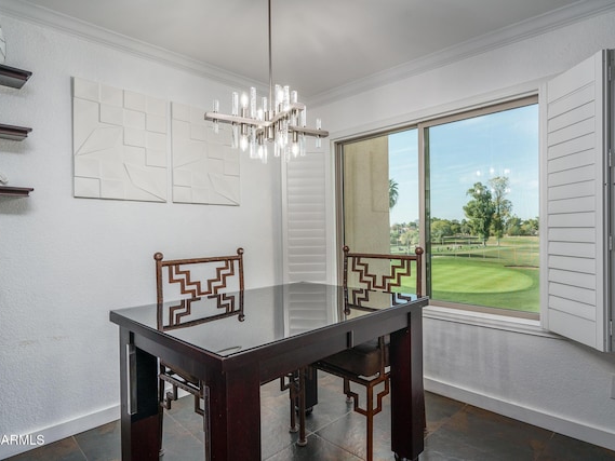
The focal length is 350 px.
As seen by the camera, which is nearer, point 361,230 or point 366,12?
point 366,12

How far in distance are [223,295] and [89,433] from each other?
114 cm

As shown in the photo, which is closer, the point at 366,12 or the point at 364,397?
the point at 366,12

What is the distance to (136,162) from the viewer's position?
7.86 ft

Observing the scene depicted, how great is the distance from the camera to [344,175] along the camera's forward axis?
3.36 metres

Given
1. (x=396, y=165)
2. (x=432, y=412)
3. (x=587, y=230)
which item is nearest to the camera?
(x=587, y=230)

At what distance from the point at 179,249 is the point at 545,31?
9.06 feet

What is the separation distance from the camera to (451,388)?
249 cm

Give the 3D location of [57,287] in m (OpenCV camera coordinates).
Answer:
(-1.45, 0.33, 2.08)

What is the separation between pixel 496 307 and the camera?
243 cm

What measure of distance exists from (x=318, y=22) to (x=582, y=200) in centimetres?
178

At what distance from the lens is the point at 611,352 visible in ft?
5.97

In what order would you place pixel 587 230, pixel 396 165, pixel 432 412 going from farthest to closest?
pixel 396 165 → pixel 432 412 → pixel 587 230

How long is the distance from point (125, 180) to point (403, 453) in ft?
7.50

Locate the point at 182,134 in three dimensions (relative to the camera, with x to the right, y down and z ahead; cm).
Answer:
(-92, -71, 263)

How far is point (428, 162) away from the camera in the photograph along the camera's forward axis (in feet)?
8.99

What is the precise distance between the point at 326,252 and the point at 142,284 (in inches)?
60.9

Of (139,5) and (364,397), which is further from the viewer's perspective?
(364,397)

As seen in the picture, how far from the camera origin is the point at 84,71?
220 centimetres

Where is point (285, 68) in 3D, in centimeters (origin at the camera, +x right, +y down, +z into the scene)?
(-17, -126, 275)

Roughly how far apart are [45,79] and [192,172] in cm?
99

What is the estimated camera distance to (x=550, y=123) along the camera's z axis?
2.04 meters

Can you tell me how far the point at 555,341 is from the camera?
207cm
